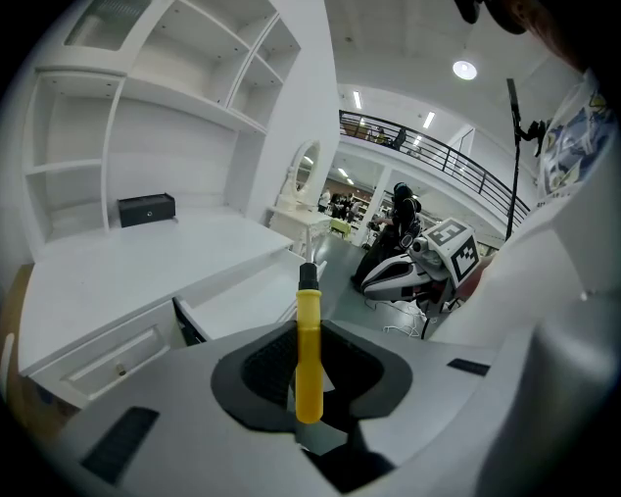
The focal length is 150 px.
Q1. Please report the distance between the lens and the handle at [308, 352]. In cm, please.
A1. 9.8 cm

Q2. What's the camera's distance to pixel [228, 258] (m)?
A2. 0.448 m

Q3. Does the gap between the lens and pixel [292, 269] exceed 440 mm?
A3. Yes

